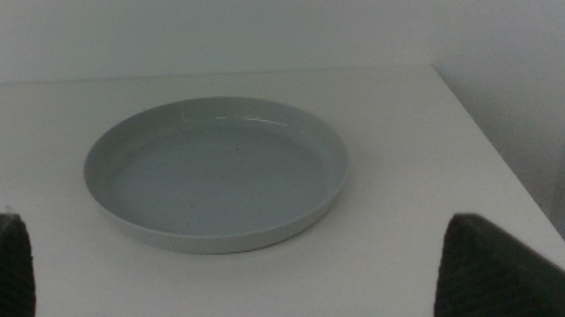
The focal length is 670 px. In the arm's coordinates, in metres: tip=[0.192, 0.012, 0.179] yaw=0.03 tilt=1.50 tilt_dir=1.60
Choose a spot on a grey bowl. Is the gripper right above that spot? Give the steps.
Grey bowl: pixel (215, 171)
Going straight down, the gripper lands: below the picture
Error right in the picture ≈ -0.001 m
Error up in the picture ≈ 0.327 m
Picture right, in the arm's axes = (cos(yaw), sin(yaw)) = (cos(0.03), sin(0.03)) = (1.000, 0.030)
Picture up, in the arm's axes = (-sin(yaw), cos(yaw)) = (-0.030, 1.000)
Move = error right × picture right + error up × picture up = -0.001 × (1.000, 0.030) + 0.327 × (-0.030, 1.000) = (-0.011, 0.327) m
New position = tip + move = (0.192, 0.012) + (-0.011, 0.327) = (0.181, 0.339) m
Length of the move = √((-0.011)² + 0.327²) = 0.327 m
Lined up (within 0.02 m)? 0.327 ≥ 0.02, so no
